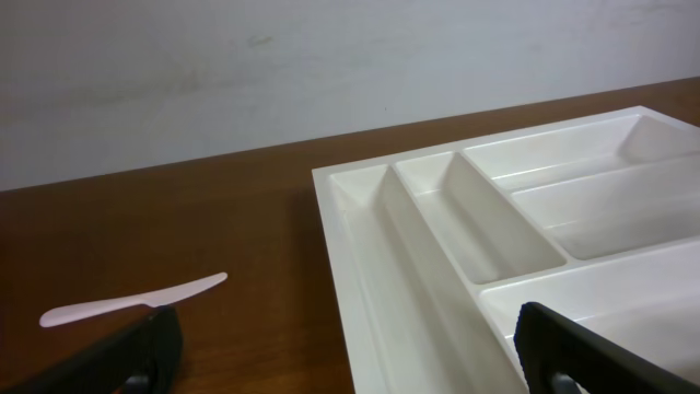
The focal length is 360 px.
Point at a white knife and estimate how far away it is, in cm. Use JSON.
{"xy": [61, 315], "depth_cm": 33.7}
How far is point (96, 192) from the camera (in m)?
0.556
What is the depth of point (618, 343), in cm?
25.2
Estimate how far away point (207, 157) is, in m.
0.619
